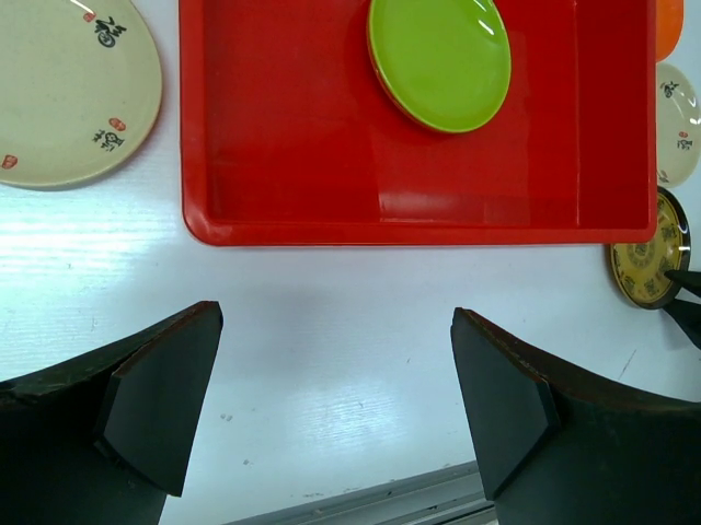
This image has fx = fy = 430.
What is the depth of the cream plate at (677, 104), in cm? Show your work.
True size ~ 14.5 cm
Opposite edges: (678, 70), (678, 184)
Size in pixels = 184 - 70 = 114 px
Depth = focal length * true size / size in pixels = 430 * 14.5 / 114 = 54.7 cm
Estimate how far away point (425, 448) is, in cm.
40.4
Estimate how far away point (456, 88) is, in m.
0.387
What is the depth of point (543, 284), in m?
0.463
